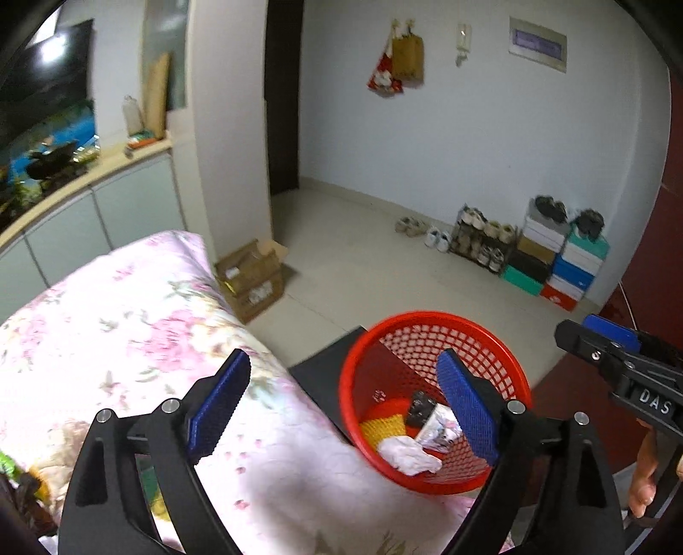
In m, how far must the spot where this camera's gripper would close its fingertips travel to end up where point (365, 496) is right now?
0.11

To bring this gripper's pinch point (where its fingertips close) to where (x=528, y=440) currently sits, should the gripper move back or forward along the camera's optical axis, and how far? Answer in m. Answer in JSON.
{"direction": "back", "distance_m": 0.081}

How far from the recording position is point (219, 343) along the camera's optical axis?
230 mm

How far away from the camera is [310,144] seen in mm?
2112

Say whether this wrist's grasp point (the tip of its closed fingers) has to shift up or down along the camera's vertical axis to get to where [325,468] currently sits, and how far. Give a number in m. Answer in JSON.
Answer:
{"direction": "down", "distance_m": 0.095}

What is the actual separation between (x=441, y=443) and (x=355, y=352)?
20.7 centimetres

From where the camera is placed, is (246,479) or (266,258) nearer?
(246,479)

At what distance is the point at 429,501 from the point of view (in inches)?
5.49

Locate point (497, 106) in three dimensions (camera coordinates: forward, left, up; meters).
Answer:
(1.128, -0.963, 1.085)

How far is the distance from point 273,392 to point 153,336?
0.490ft

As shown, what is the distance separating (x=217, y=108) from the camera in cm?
69.9

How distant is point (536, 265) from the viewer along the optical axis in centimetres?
128.5

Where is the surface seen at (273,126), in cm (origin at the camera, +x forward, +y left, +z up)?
(183.9, 55.7, 129.5)

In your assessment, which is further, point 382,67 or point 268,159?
point 268,159

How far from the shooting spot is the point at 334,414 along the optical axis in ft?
1.18

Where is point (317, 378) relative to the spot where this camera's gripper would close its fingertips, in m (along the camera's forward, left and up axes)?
(0.278, 0.038, -0.120)

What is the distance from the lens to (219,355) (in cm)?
21.8

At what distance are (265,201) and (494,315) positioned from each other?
128.4cm

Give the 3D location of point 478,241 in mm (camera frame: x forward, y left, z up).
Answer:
(1496, -869, 267)

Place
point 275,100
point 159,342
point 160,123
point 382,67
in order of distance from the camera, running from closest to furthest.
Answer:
point 159,342 < point 160,123 < point 382,67 < point 275,100

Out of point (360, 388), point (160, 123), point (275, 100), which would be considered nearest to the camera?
point (360, 388)

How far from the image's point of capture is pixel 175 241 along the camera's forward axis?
378mm

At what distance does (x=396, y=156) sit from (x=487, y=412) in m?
1.99

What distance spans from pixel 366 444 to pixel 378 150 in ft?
6.58

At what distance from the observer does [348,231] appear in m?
1.78

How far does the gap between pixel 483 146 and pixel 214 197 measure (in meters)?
1.57
